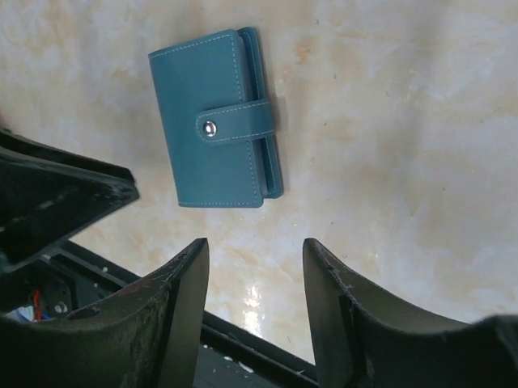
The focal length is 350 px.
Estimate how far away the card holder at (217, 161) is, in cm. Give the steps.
Actual size ≈ 10.4 cm
Edges: (202, 37), (233, 207)
Apparent size = sqrt((233 - 202)^2 + (207 - 37)^2) = 173 px
Distance = focal length * actual size / apparent size = 350 * 10.4 / 173 = 21.0 cm
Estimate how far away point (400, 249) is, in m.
0.197
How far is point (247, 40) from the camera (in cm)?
20.2
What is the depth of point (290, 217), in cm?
22.8
